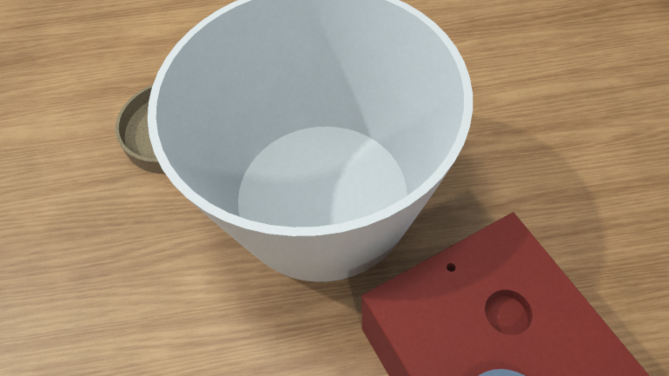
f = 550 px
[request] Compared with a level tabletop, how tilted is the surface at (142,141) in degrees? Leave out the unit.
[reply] 0
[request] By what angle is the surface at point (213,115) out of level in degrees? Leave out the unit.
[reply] 79
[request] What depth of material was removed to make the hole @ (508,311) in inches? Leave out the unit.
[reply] 0.3
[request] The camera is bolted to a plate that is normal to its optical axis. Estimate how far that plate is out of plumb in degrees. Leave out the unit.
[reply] 59
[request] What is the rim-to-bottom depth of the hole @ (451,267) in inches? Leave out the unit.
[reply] 0.3
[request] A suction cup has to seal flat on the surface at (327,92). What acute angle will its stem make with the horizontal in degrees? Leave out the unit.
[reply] 12
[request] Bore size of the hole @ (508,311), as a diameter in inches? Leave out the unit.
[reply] 0.8
